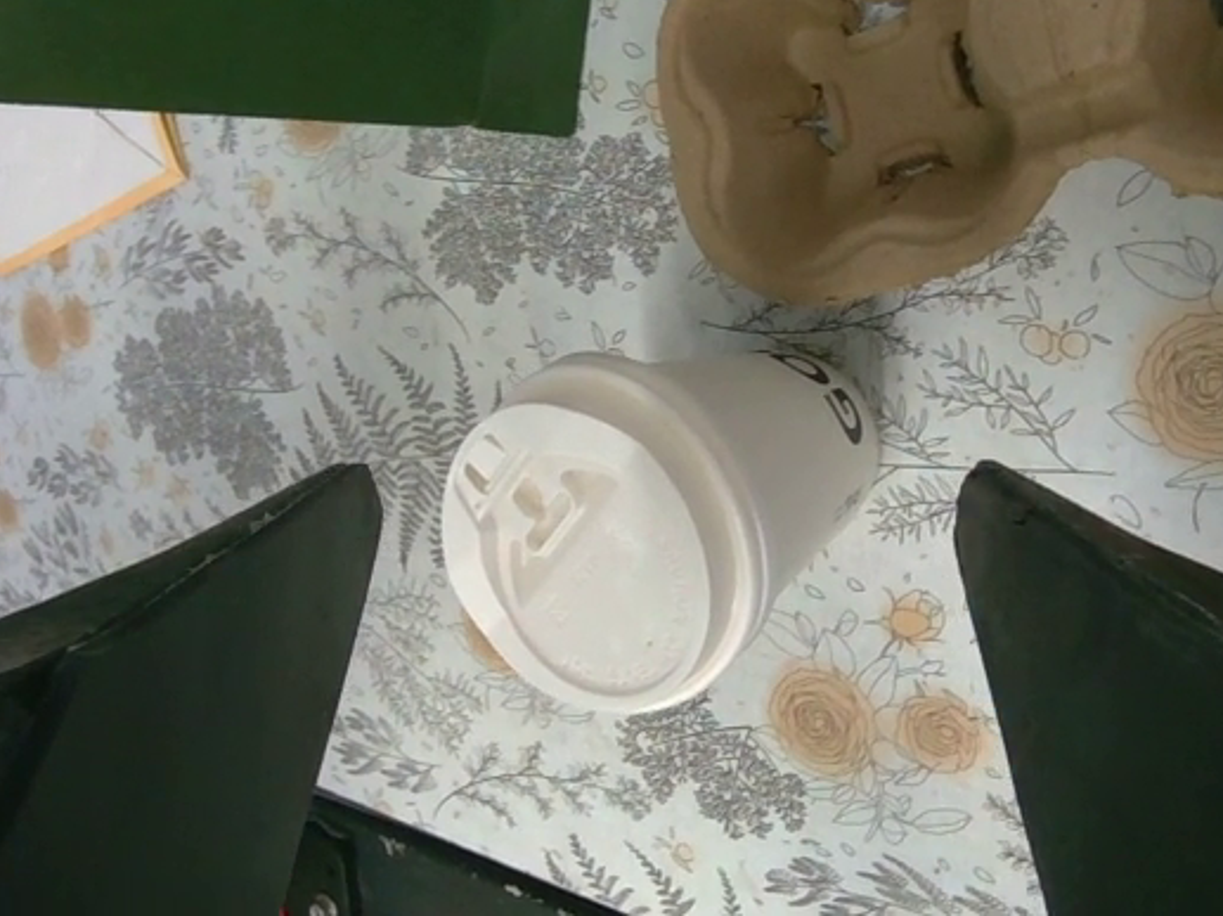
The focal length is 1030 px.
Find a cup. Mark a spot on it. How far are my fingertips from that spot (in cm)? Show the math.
Where the fingertips would meet: pixel (661, 486), depth: about 14.9 cm
Cup: pixel (654, 488), depth: about 22.4 cm
Forward = object depth - fingertip depth = 22.4 - 14.9 = 7.5 cm
Right of the fingertips: about -0.2 cm
Down from the fingertips: about 1.0 cm
Straight-line distance = sqrt(forward^2 + right^2 + down^2) = sqrt(7.5^2 + (-0.2)^2 + 1.0^2) = 7.6 cm
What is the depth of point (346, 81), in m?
0.281
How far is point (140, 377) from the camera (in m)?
0.550
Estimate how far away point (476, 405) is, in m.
0.419
